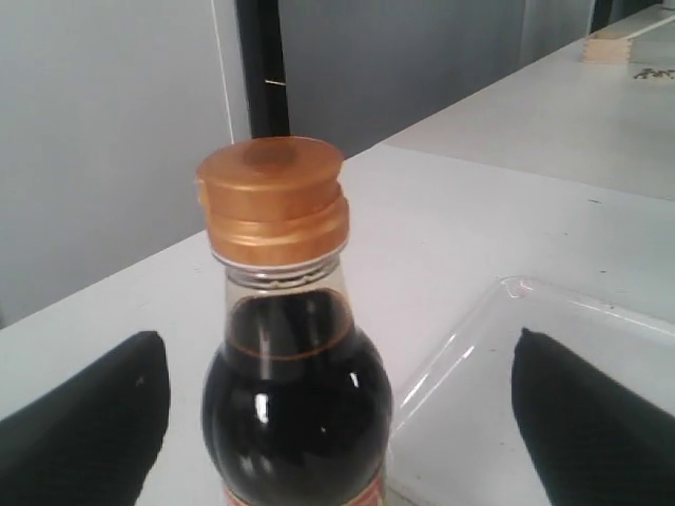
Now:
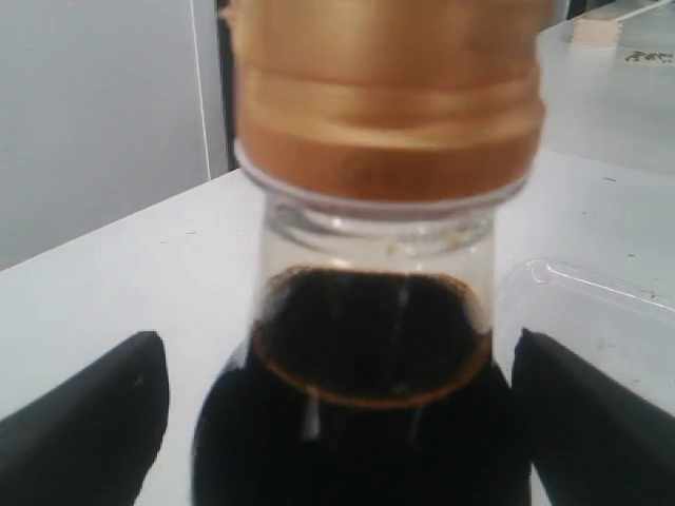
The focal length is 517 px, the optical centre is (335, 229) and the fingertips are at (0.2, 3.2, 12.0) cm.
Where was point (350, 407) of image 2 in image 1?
[283, 359]
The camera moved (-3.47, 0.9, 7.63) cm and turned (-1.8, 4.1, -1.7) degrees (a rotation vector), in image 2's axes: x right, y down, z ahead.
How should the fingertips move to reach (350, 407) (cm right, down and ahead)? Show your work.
Match in image 1: (283, 359)
Lens distortion: small
With the camera's turn undone = (283, 359) rotated by (1.8, -4.1, 1.7) degrees = (242, 341)
Parallax in x = 242 - 350 = -108 px
Pixels from centre = 242 - 335 = -93 px
Depth = (focal length · move right - pixels from centre · move ahead) / parallax = (517 · (-3.47) - (-93) · 7.63) / (-108) = (-1793.99 - (-709.59)) / (-108) = -1084.4 / (-108) = 10.0 cm
Right of the camera = (x - centre x) · depth / focal length = (350 - 335) · 10.0 / 517 = 0.3 cm
Down from the camera = (y - centre y) · depth / focal length = (407 - 229) · 10.0 / 517 = 3.4 cm
From the fingertips = (right, down, depth) - fingertips = (0.3, 3.4, 10.0) - (0.2, 3.2, 12.0) = (0.1, 0.2, -2.0) cm
Between the fingers? yes
